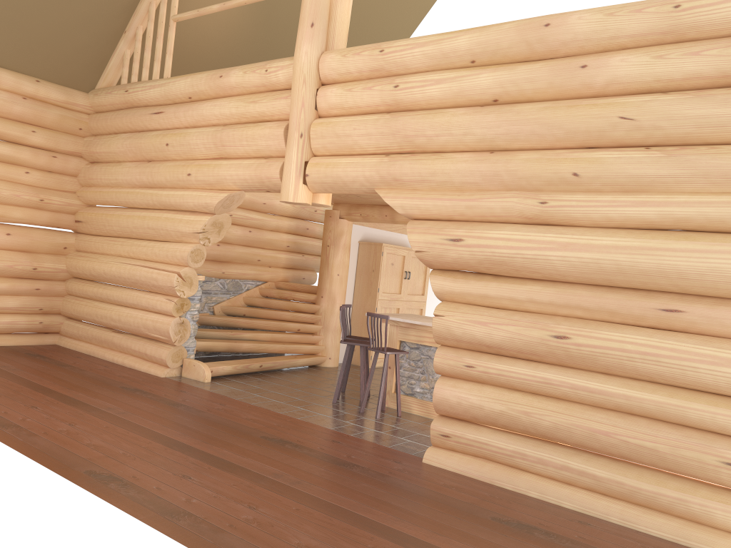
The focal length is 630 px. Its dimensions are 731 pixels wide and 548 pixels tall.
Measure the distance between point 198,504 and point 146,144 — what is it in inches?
261

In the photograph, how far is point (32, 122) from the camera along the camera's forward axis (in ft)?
33.9

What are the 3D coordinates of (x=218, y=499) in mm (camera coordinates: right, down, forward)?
(-1118, 1721, 4823)

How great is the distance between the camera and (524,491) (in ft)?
18.8

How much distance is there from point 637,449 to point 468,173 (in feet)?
9.74

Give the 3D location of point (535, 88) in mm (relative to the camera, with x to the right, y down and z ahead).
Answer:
(1635, -1786, 6103)

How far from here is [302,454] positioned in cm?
620

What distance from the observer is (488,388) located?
6.14 meters

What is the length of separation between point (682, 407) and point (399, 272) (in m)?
7.91

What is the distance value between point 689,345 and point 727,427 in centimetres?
67

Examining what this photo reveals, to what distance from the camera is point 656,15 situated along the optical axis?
5.41 m

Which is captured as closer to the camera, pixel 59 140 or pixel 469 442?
pixel 469 442

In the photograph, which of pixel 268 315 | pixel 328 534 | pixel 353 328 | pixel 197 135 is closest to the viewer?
pixel 328 534

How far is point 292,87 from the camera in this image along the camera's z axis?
7835 mm

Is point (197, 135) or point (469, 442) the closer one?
point (469, 442)

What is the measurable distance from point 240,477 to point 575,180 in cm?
393

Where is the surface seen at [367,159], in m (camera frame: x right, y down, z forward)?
(0.03, -1.30, 7.20)

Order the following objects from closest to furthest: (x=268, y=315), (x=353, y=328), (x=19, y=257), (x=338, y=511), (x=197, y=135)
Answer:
1. (x=338, y=511)
2. (x=197, y=135)
3. (x=19, y=257)
4. (x=268, y=315)
5. (x=353, y=328)

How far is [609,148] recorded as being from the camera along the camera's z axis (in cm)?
565

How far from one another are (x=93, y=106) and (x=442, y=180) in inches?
288

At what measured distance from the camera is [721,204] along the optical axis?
502 centimetres

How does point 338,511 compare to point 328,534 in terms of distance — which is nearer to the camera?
point 328,534

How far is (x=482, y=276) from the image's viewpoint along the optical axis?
638 centimetres
